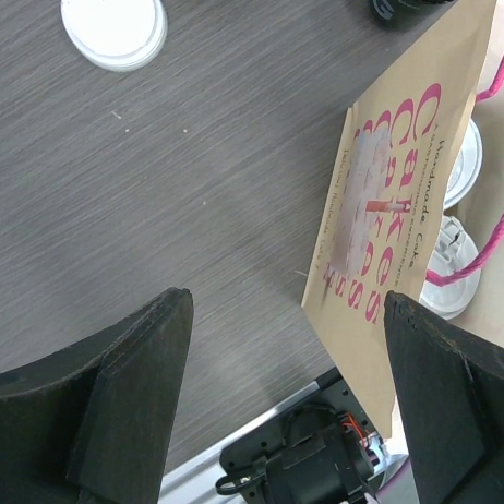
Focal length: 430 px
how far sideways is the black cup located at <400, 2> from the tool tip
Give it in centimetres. right by 9.4 cm
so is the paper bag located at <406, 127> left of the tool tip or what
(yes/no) no
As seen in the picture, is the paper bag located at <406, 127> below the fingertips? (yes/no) no
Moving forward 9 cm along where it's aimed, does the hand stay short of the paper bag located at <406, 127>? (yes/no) yes
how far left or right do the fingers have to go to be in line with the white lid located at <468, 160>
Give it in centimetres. right by 13.2 cm
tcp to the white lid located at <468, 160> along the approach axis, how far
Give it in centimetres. around 16.7 cm
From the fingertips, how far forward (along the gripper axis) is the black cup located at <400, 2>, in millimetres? around 303 mm
